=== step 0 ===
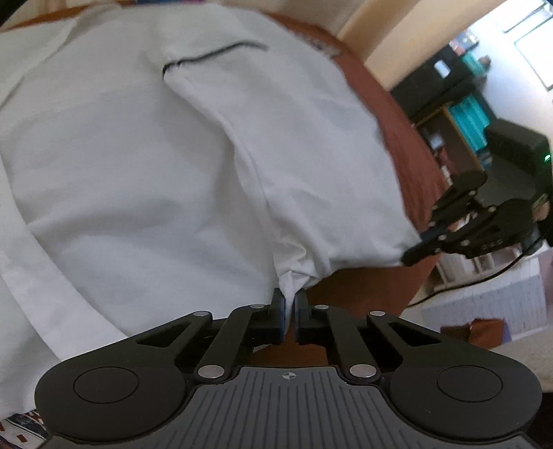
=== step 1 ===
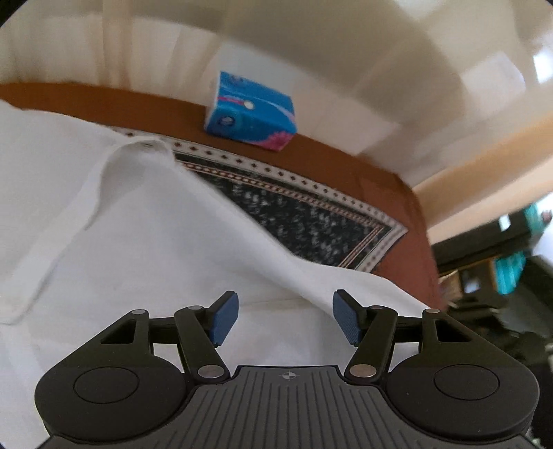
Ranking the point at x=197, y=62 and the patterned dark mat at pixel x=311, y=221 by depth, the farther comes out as the patterned dark mat at pixel x=311, y=221.
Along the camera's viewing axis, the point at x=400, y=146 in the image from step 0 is 43.7 cm out.
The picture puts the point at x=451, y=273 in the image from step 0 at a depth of 144.0 cm.
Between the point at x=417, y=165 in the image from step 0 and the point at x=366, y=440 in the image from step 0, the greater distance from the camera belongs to the point at x=417, y=165 in the image from step 0.
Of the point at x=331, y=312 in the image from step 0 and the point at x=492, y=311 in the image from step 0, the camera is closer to the point at x=331, y=312 in the image from step 0.
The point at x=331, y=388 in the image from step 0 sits 5.6 cm from the camera.
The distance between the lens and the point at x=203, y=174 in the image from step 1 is 31.2 cm.
